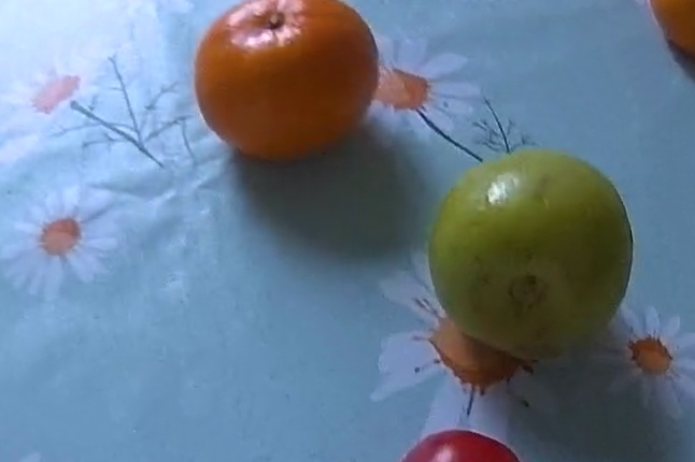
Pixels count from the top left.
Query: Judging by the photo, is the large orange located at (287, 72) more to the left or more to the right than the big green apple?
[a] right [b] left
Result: b
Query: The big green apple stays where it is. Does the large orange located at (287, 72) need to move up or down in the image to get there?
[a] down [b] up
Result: a
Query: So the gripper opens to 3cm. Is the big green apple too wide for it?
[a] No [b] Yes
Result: b
